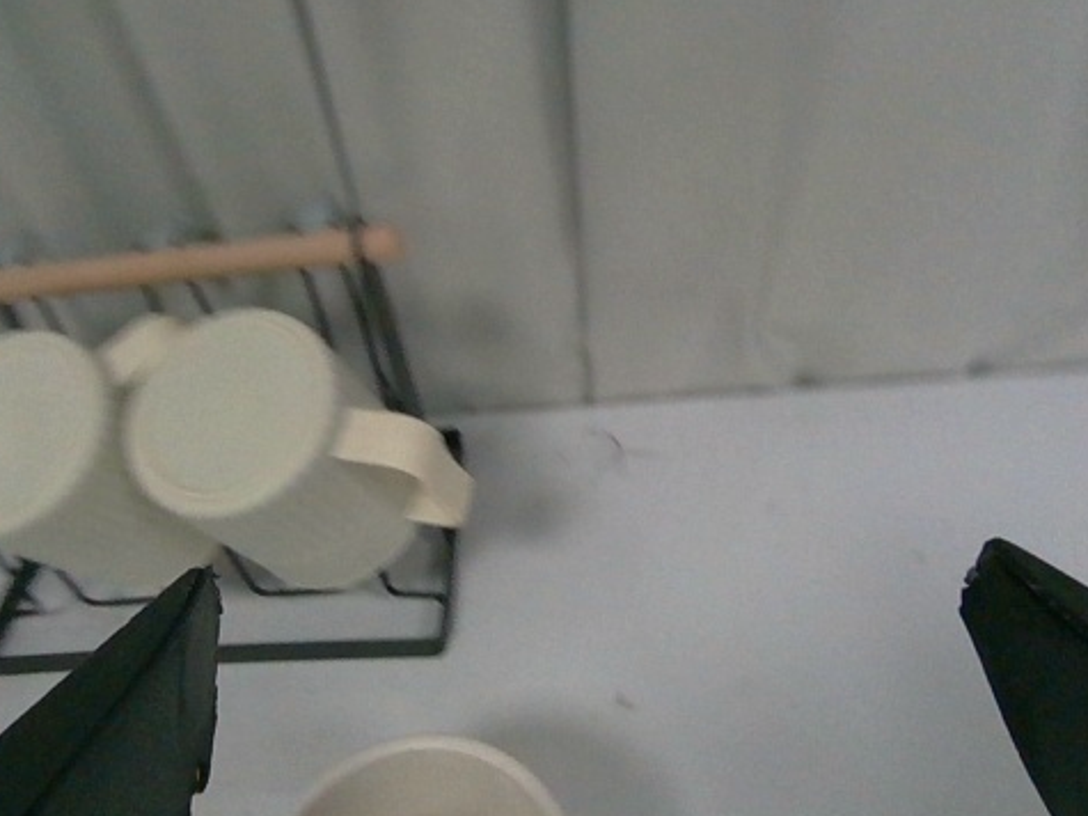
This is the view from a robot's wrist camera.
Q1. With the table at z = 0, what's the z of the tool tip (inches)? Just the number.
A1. 11

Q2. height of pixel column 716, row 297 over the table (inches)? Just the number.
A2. 3

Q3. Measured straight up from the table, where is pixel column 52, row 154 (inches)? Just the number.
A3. 8

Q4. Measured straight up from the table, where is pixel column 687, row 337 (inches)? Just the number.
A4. 2

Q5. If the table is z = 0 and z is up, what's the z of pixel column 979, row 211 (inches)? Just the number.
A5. 5

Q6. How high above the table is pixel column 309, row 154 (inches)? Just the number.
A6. 8

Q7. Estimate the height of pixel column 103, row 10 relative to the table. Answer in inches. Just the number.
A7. 10

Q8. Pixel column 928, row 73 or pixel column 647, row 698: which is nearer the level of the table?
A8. pixel column 647, row 698

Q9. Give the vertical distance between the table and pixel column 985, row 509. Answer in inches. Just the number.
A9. 0

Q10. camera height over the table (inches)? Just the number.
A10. 14

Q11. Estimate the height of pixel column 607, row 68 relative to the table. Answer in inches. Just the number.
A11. 8

